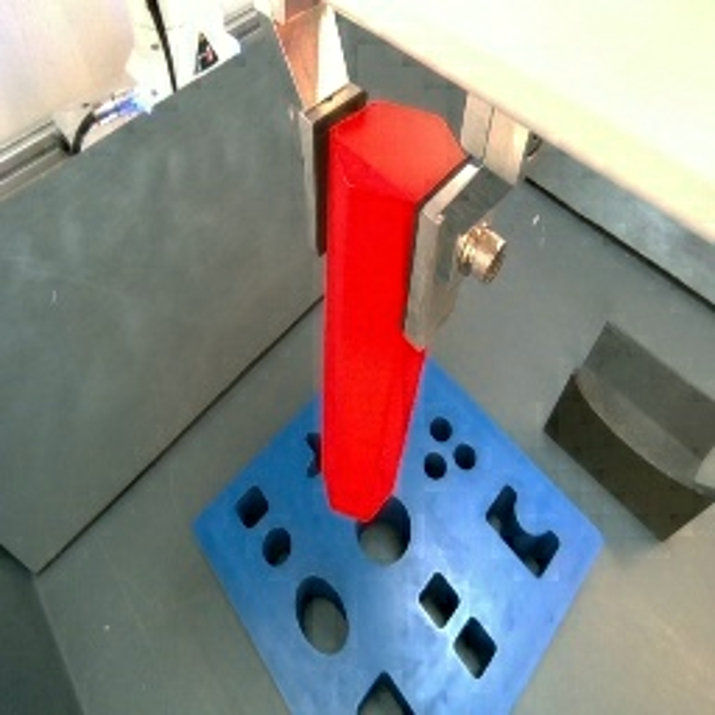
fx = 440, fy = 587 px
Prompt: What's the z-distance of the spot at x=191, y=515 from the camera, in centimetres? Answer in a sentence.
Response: In camera coordinates, the spot at x=191, y=515 has a depth of 39.7 cm.

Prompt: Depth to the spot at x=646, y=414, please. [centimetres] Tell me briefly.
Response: The depth of the spot at x=646, y=414 is 41.9 cm.

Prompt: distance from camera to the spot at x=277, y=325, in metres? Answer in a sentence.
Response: The distance between the lens and the spot at x=277, y=325 is 0.478 m.

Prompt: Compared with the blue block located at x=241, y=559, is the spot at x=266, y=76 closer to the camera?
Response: No

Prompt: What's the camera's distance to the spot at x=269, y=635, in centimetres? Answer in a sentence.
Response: Measured from the camera, the spot at x=269, y=635 is 30.5 cm away.

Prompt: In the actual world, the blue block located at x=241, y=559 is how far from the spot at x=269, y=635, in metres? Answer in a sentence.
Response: The distance separating the blue block located at x=241, y=559 and the spot at x=269, y=635 is roughly 0.047 m.

